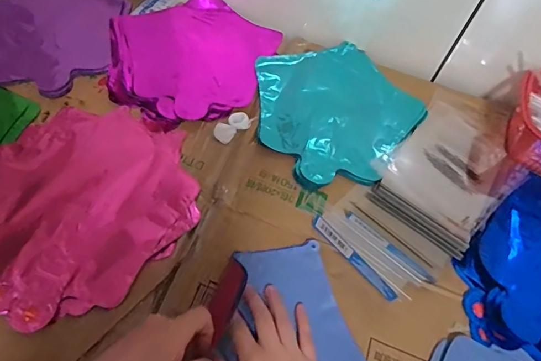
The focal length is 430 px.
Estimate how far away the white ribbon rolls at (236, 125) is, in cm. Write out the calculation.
Endpoints: (215, 138), (247, 114)
Physical size ≈ 5.3 cm
Apparent size = √((247 − 215)² + (138 − 114)²) = 40 px
Depth = focal length × physical size / apparent size = 430 × 5.3 / 40 = 57.0 cm
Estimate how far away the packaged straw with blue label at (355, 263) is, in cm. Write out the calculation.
Endpoints: (314, 218), (396, 300)
Physical size ≈ 12.3 cm
Apparent size = √((396 − 314)² + (300 − 218)²) = 116 px
Depth = focal length × physical size / apparent size = 430 × 12.3 / 116 = 45.6 cm
